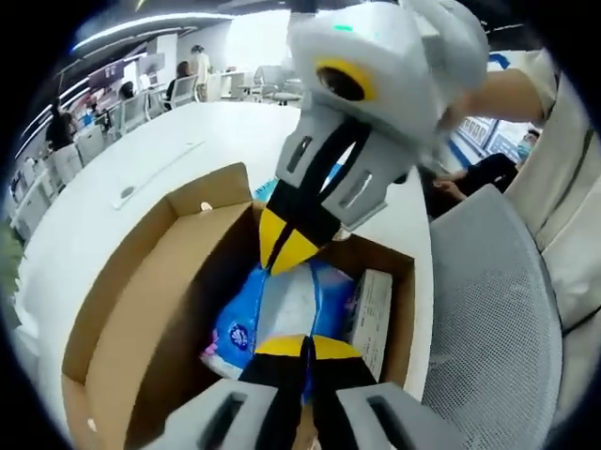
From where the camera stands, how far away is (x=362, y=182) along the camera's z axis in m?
0.108

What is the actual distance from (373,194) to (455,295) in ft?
0.810

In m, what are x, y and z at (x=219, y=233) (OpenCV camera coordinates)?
(-0.071, -0.009, 0.145)

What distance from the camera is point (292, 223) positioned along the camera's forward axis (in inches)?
5.14

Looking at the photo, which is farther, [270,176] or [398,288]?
[270,176]

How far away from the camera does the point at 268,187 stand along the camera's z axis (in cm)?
26.9

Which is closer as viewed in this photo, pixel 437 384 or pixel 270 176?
pixel 437 384

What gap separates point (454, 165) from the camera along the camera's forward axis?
1.939m

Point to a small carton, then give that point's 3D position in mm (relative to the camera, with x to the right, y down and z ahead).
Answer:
(369, 317), at (47, 58, 144)

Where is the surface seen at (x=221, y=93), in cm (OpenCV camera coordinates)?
(-177.5, -303.9, 278.7)

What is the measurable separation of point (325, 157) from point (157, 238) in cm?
23.8

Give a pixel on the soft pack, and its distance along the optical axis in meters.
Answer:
[282, 314], 0.128 meters

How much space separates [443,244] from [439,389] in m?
0.242

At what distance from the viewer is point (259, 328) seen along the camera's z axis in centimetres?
12.5

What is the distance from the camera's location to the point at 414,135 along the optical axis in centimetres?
7.0

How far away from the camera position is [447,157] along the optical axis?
2.143 meters

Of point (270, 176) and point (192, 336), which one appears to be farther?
point (270, 176)

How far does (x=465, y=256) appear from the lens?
244 millimetres

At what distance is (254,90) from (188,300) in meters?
4.269

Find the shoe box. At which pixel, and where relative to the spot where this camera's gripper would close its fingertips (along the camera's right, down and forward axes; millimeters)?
[160, 309], offset (-104, -4, -19)
